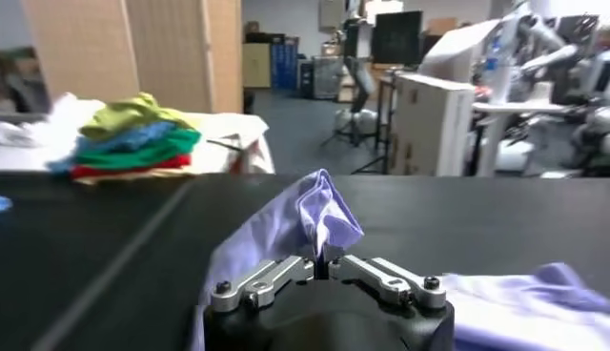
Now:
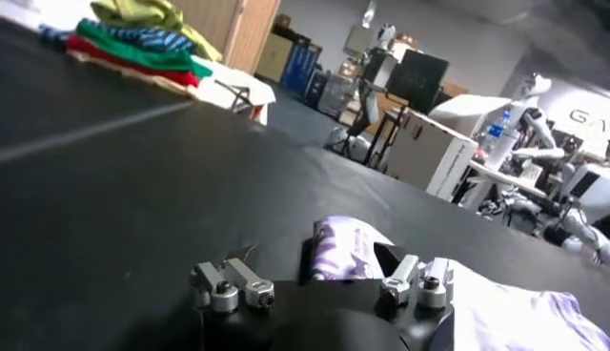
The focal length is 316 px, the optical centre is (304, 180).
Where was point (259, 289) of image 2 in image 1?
moved
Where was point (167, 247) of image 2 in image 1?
out of view
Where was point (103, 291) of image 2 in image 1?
out of view
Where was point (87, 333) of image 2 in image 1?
out of view
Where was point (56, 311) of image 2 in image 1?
out of view
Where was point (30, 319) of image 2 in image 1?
out of view
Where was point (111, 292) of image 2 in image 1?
out of view
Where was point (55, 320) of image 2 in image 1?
out of view
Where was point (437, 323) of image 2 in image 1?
on the gripper
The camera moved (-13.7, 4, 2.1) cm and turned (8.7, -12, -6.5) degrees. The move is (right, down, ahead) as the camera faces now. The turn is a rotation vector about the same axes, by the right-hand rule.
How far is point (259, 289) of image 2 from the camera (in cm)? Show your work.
In image 1: it moved, so can't triangulate
Depth ≈ 15.9 cm
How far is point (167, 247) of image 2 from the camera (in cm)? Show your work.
In image 1: out of view, so can't triangulate
Depth ≈ 24.4 cm
